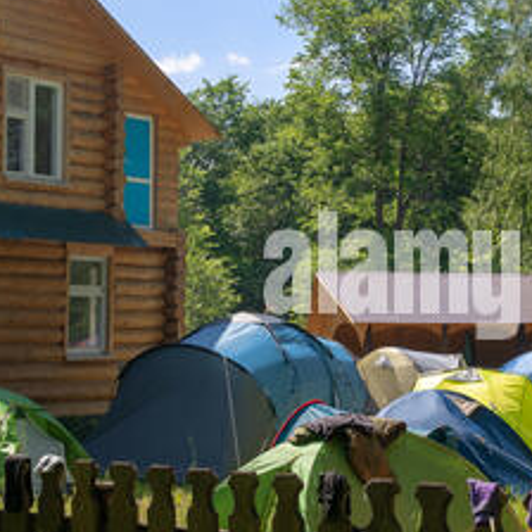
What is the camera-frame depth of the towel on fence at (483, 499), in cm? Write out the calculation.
Opposite edges: (478, 479), (478, 524)
Real size across the view ≈ 16.9 cm
Size in the image = 524 - 479 = 45 px
Focal length ≈ 950 px
Depth = focal length × real size / size in the image = 950 × 16.9 / 45 = 356.8 cm
